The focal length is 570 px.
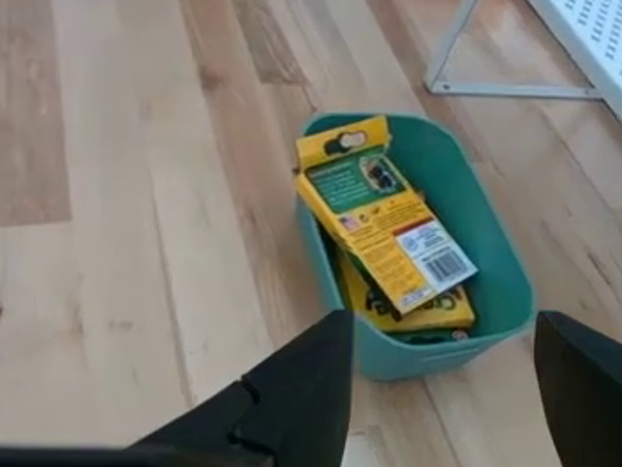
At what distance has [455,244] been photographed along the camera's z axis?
336 millimetres

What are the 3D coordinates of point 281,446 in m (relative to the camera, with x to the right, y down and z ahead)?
(-0.003, 0.023, 0.063)

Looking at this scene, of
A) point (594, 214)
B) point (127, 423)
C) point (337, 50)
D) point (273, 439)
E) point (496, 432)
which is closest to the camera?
point (273, 439)

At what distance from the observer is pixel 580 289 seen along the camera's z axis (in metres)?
0.39

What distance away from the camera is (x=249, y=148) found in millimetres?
395

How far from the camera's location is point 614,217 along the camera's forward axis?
1.466 feet

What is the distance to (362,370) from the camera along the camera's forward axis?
0.30 m

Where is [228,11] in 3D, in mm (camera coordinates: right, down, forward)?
(-66, -182, 483)

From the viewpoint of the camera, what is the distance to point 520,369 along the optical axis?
0.34 metres

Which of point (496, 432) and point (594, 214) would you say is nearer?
point (496, 432)

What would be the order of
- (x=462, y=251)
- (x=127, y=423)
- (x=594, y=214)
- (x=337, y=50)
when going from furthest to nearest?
(x=337, y=50) → (x=594, y=214) → (x=462, y=251) → (x=127, y=423)

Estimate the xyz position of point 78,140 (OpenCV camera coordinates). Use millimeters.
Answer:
(-137, -56, 365)

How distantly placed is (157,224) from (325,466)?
275mm

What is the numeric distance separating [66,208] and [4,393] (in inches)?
4.16

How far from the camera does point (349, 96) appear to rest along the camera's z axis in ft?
1.50

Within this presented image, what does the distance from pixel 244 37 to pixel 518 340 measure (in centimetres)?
31.3

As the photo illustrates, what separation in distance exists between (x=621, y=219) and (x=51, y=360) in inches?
16.41

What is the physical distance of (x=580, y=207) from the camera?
17.46 inches

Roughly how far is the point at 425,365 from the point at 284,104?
0.23 meters

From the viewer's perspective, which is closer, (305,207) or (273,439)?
(273,439)

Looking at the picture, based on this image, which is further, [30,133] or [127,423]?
[30,133]

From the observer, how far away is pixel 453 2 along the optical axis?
598 millimetres

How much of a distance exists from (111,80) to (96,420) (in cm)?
23.0
